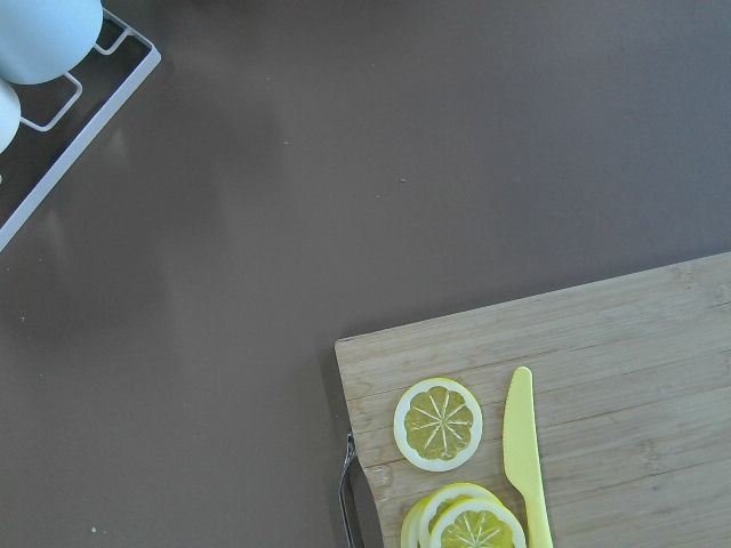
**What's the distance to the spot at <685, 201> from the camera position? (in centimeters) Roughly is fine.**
Approximately 39 cm

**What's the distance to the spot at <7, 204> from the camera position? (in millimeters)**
Approximately 387 mm

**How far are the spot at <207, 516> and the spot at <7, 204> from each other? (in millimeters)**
Approximately 266 mm

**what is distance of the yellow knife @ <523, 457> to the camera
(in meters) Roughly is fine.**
Approximately 0.35 m

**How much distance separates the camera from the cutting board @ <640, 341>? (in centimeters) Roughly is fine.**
Approximately 36 cm

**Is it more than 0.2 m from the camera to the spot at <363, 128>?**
Yep

